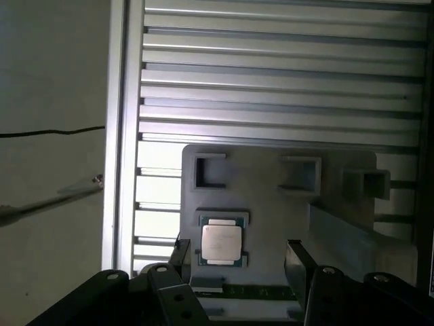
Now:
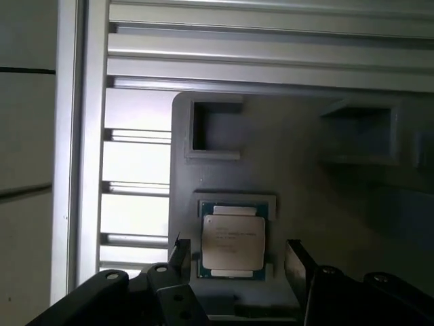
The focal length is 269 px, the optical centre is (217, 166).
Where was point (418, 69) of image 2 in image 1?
[343, 128]
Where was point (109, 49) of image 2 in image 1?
[140, 115]
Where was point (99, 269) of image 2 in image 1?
[133, 261]
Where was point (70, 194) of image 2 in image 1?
[114, 210]
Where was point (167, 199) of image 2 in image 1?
[178, 214]
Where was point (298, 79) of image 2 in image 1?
[265, 134]
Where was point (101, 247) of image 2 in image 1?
[135, 245]
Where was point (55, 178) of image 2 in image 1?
[104, 200]
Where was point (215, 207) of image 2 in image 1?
[209, 220]
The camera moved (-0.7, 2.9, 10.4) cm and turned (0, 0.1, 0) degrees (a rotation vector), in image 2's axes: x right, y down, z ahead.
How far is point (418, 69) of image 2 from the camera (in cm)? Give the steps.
Match in image 1: (343, 128)
Lens distortion: small
Without the rotation = (343, 128) rotated by (0, -0.1, 0) degrees = (342, 128)
Parallax in x = 342 − 418 = -76 px
Pixels from centre = 342 − 217 = 125 px
Depth = (focal length × move right − pixels from centre × move ahead) ÷ parallax = (269 × (-0.7) − 125 × 10.4) ÷ (-76) = (-188.3 − 1300) ÷ (-76) = -1488.3 ÷ (-76) = 19.6 cm
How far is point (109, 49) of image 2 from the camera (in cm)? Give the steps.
Match in image 1: (140, 115)
Lens distortion: small
Without the rotation = (140, 115) rotated by (0, -0.1, 0) degrees = (139, 115)
Parallax in y = 115 − 49 = 66 px
Pixels from centre = 115 − 166 = -51 px
Depth = (focal length × move down − pixels from centre × move ahead) ÷ parallax = (269 × 2.9 − (-51) × 10.4) ÷ 66 = (780.1 − (-530.4)) ÷ 66 = 1310.5 ÷ 66 = 19.9 cm
